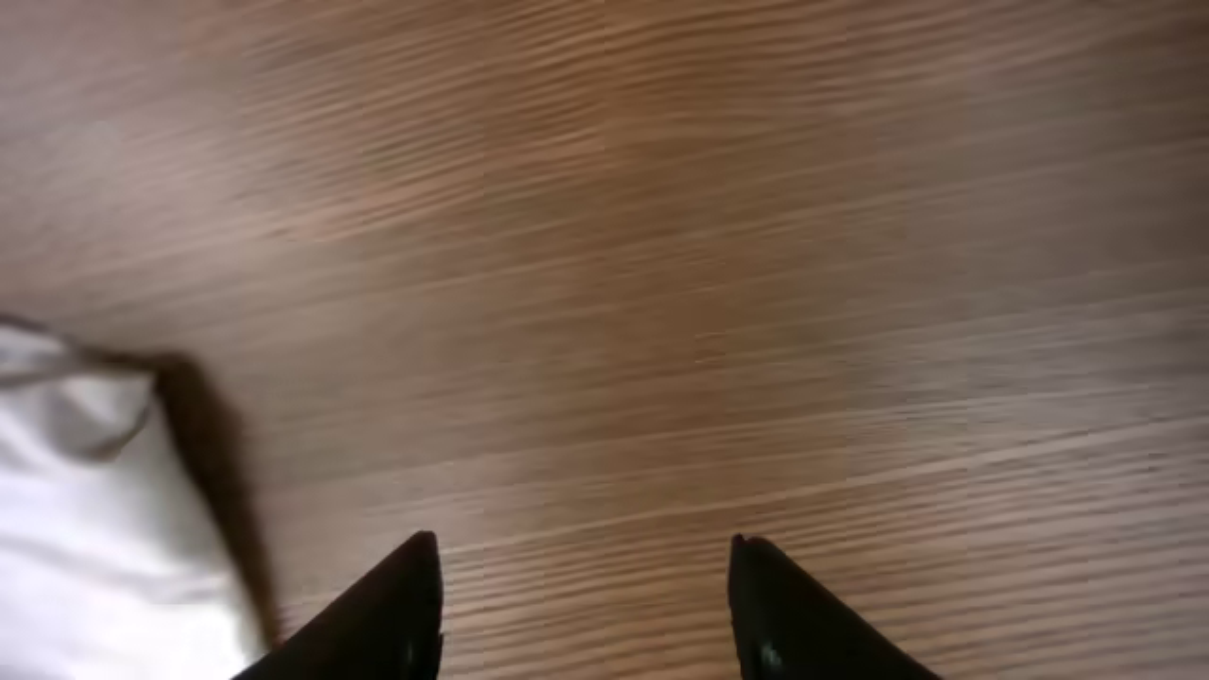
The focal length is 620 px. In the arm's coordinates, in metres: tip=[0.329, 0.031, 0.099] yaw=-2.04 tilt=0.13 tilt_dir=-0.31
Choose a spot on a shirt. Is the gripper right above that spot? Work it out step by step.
Shirt: pixel (95, 548)
Spot straight below the gripper: (607, 346)
Error right in the picture ~ -0.195 m
Error up in the picture ~ -0.086 m
Picture right, in the arm's axes = (cos(yaw), sin(yaw)) = (cos(-2.04), sin(-2.04)) = (-0.452, -0.892)
Picture up, in the arm's axes = (-sin(yaw), cos(yaw)) = (0.892, -0.452)
Move = error right * picture right + error up * picture up = -0.195 * (-0.452, -0.892) + (-0.086) * (0.892, -0.452) = (0.011, 0.213) m
New position = tip + move = (0.329, 0.031) + (0.011, 0.213) = (0.340, 0.244) m
Distance to move = sqrt(0.011**2 + 0.213**2) = 0.213 m
Lined up (within 0.02 m)? 0.213 >= 0.02, so no
